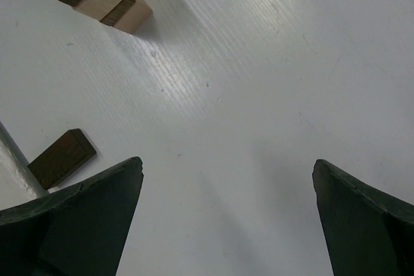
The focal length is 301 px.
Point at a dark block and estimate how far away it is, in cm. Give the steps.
Location: (61, 158)
Edges: (36, 179), (87, 138)
Span in pixels = sqrt((87 - 36)^2 + (179 - 138)^2) = 65 px
Actual span ≈ 6.3 cm
Distance from the camera = focal length * actual span / span in pixels = 301 * 6.3 / 65 = 29.2 cm
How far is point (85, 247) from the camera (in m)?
0.096
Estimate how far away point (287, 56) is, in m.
0.248
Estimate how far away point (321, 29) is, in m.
0.242
